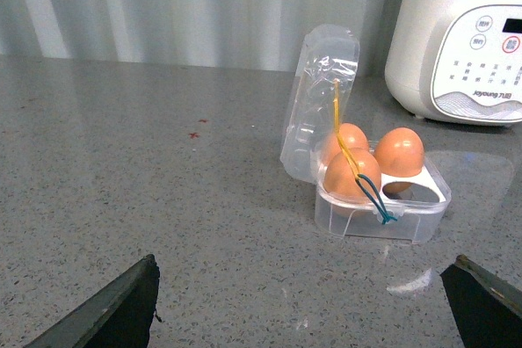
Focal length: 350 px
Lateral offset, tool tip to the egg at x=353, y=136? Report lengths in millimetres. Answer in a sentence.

Lining my fingers up with the egg at x=353, y=136 takes a sideways move of 59 millimetres right.

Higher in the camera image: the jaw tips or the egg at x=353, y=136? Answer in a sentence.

In the camera image, the egg at x=353, y=136 appears higher than the jaw tips.

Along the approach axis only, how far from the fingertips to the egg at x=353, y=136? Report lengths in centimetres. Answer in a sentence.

Along the gripper's pointing direction, the egg at x=353, y=136 lies ahead of the fingertips by 19.3 centimetres.

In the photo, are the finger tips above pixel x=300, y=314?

Yes.

